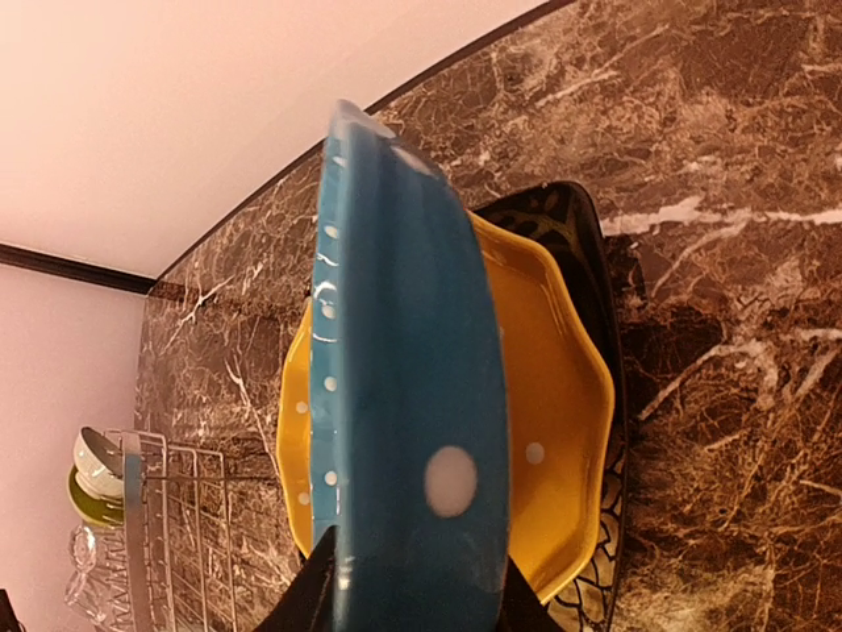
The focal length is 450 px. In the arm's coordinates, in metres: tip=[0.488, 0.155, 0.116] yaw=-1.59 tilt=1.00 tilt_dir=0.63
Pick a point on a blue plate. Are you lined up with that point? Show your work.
Blue plate: pixel (408, 389)
Where the gripper would land if lowered straight down: (548, 508)
Gap right in the image ≈ 0.026 m (measured in the arm's xy plane; from this camera angle, the point appears left of the landing spot)
Gap up in the image ≈ 0.032 m
Image right, in the arm's axes = (cos(yaw), sin(yaw)) = (cos(-1.59), sin(-1.59)) = (-0.019, -1.000)
Image up, in the arm's axes = (-sin(yaw), cos(yaw)) = (1.000, -0.019)
Move = gap right · image right + gap up · image up = 0.026 · (-0.019, -1.000) + 0.032 · (1.000, -0.019) = (0.032, -0.027) m
New position = tip + move = (0.488, 0.155) + (0.032, -0.027) = (0.520, 0.128) m
Length of the move = √(0.032² + (-0.027)²) = 0.042 m
Lined up (within 0.02 m)? 0.042 ≥ 0.02, so no
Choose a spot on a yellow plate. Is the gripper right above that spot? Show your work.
Yellow plate: pixel (559, 387)
Where the gripper would land if lowered straight down: (548, 508)
Gap right in the image ≈ 0.007 m
Gap up in the image ≈ 0.042 m
Image right, in the arm's axes = (cos(yaw), sin(yaw)) = (cos(-1.59), sin(-1.59)) = (-0.019, -1.000)
Image up, in the arm's axes = (-sin(yaw), cos(yaw)) = (1.000, -0.019)
Move = gap right · image right + gap up · image up = 0.007 · (-0.019, -1.000) + 0.042 · (1.000, -0.019) = (0.042, -0.008) m
New position = tip + move = (0.488, 0.155) + (0.042, -0.008) = (0.530, 0.147) m
Length of the move = √(0.042² + (-0.008)²) = 0.043 m
Lined up (within 0.02 m)? 0.043 ≥ 0.02, so no
